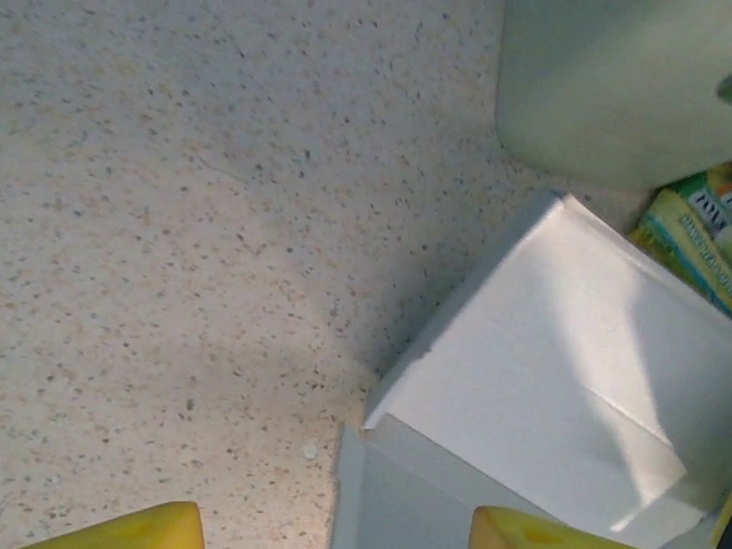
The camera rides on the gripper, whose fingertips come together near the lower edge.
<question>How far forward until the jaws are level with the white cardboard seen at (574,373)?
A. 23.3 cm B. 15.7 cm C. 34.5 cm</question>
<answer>B</answer>
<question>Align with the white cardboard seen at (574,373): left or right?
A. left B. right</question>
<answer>B</answer>
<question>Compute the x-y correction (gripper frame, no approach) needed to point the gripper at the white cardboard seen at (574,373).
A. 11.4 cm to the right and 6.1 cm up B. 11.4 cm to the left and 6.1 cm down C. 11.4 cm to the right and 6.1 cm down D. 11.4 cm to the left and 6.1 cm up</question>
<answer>C</answer>
